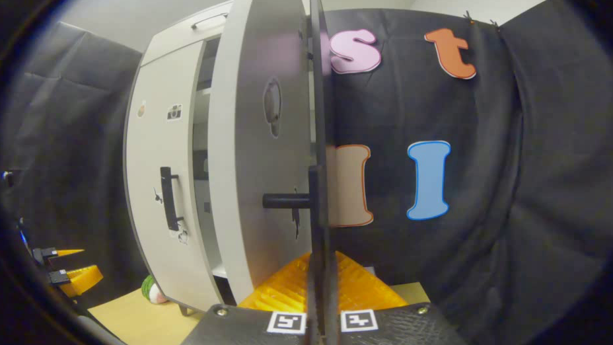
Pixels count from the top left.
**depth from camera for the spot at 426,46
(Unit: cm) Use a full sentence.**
From the viewpoint of this photo, the spot at 426,46 is 55.7 cm away.

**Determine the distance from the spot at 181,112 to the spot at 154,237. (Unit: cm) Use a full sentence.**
In the real scene, the spot at 181,112 and the spot at 154,237 are separated by 33.3 cm, point to point.

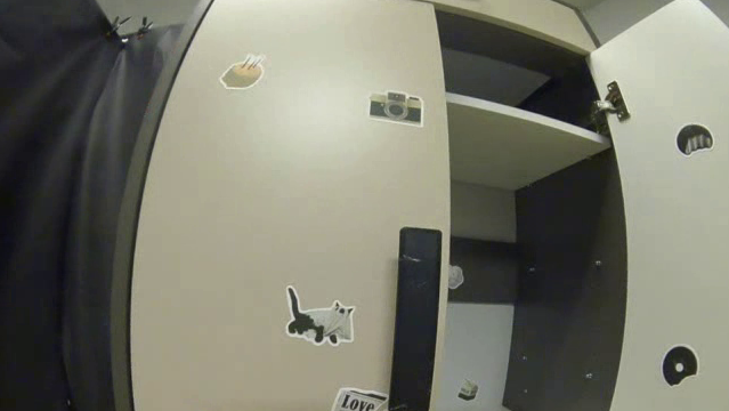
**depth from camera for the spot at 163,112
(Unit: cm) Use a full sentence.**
From the viewpoint of this photo, the spot at 163,112 is 27.9 cm away.

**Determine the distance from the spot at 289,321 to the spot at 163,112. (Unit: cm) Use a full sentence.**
In the real scene, the spot at 289,321 and the spot at 163,112 are separated by 23.0 cm, point to point.

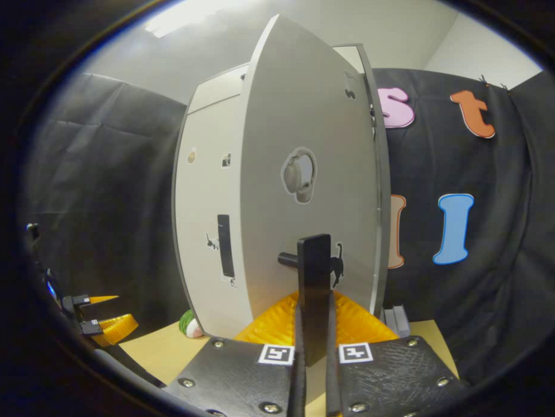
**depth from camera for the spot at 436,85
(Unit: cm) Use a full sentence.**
From the viewpoint of this photo, the spot at 436,85 is 43.6 cm away.

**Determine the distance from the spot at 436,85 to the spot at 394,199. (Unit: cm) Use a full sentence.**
In the real scene, the spot at 436,85 and the spot at 394,199 are separated by 62.9 cm, point to point.

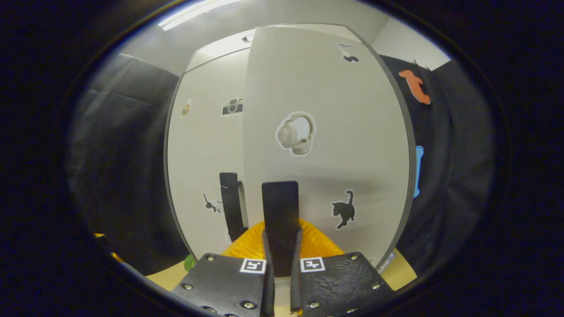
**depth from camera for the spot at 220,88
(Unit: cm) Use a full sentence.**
From the viewpoint of this photo, the spot at 220,88 is 28.8 cm away.

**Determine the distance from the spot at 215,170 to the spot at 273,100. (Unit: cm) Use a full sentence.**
In the real scene, the spot at 215,170 and the spot at 273,100 are separated by 20.3 cm, point to point.

